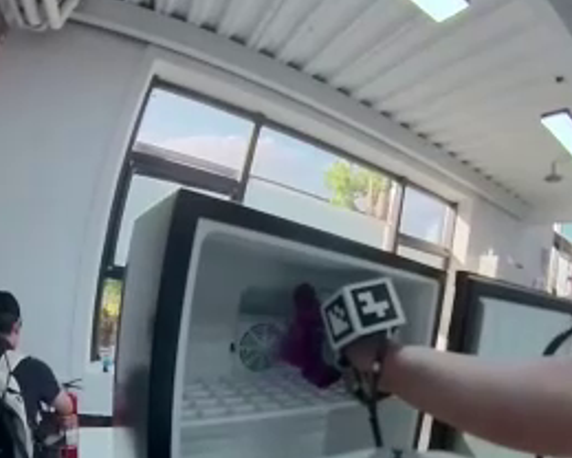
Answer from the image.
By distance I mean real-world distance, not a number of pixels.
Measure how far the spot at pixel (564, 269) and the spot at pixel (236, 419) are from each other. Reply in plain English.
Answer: 14.8 feet
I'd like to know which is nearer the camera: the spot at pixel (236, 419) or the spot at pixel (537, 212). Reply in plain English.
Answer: The spot at pixel (236, 419), it seems.
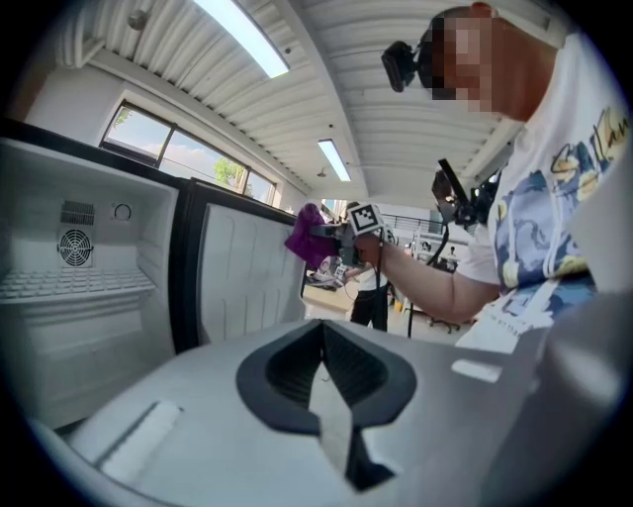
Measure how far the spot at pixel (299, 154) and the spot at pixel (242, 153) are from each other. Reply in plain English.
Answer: 3.5 feet
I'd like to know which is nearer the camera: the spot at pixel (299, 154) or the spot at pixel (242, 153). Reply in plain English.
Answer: The spot at pixel (242, 153), it seems.
